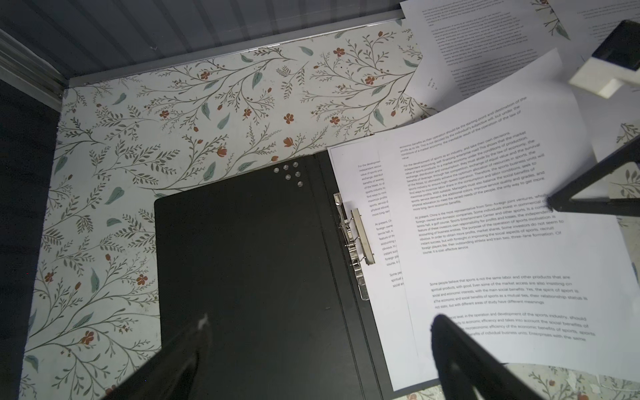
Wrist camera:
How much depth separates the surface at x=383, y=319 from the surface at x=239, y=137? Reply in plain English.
By about 0.081 m.
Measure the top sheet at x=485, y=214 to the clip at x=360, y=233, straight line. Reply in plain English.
Straight line: 0.159 m.
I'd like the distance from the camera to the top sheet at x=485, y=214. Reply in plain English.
The top sheet at x=485, y=214 sits about 0.283 m away.
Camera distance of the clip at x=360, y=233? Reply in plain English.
It's 0.287 m away.
